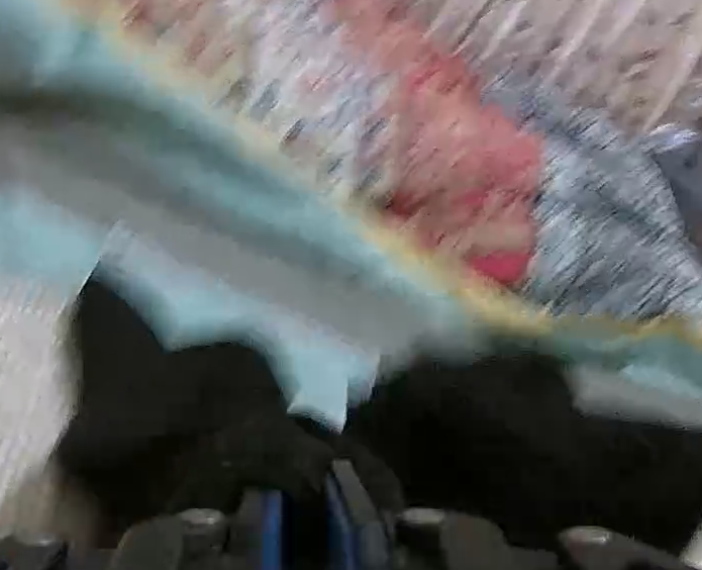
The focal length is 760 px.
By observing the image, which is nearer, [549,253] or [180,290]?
[180,290]

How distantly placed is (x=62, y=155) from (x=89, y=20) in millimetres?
129

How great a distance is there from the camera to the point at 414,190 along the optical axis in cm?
77.3

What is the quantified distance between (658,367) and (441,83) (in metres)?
0.470

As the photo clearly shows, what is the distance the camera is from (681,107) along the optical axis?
1521mm

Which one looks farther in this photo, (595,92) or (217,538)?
(595,92)

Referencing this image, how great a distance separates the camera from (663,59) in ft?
4.840

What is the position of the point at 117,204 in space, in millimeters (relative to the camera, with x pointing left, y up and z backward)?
(194, 68, -606)

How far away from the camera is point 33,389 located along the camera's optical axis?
1.320 feet

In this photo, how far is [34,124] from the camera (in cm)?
61.8

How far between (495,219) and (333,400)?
361 mm

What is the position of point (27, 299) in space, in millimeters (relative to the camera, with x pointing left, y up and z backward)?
(211, -9, -461)

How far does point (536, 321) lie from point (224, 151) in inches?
14.88

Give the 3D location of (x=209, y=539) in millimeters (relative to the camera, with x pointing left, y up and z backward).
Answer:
(19, -35, -98)

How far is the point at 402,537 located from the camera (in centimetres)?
10.4

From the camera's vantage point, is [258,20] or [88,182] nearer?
[88,182]

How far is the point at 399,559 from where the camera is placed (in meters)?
0.099

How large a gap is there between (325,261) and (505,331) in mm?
213

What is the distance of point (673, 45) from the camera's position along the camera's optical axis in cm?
145.8

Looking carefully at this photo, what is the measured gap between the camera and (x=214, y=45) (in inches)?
27.60

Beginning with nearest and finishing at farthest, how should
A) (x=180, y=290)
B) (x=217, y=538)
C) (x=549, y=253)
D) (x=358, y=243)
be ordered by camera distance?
(x=217, y=538)
(x=180, y=290)
(x=358, y=243)
(x=549, y=253)

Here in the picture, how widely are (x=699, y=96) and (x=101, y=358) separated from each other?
1.493 meters

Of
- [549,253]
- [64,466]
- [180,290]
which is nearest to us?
[64,466]
